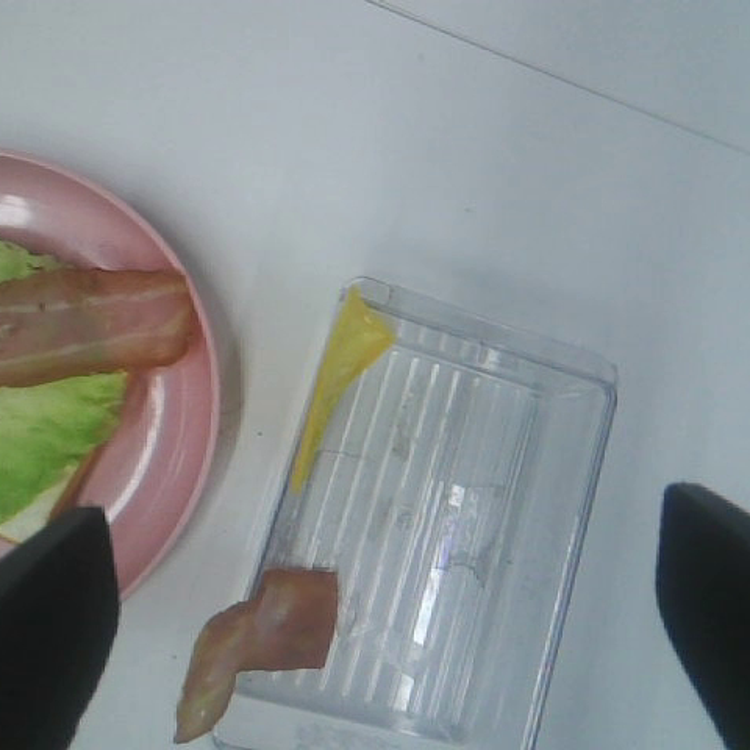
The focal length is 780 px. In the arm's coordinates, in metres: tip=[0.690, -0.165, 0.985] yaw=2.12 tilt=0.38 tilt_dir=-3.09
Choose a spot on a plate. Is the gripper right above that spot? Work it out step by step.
Plate: at (13, 196)
Going straight down, the gripper lands at: (263, 394)
Error right in the image ≈ -0.107 m
Error up in the image ≈ 0.088 m
Image right, in the arm's axes = (cos(yaw), sin(yaw)) = (cos(2.12), sin(2.12)) = (-0.522, 0.853)
Image up, in the arm's axes = (-sin(yaw), cos(yaw)) = (-0.853, -0.522)
Move = error right × image right + error up × image up = -0.107 × (-0.522, 0.853) + 0.088 × (-0.853, -0.522) = (-0.019, -0.137) m
Goal = tip + move = (0.690, -0.165) + (-0.019, -0.137) = (0.671, -0.302) m
Length of the move = √((-0.019)² + (-0.137)²) = 0.138 m
Lined up (within 0.02 m)? 0.138 ≥ 0.02, so no
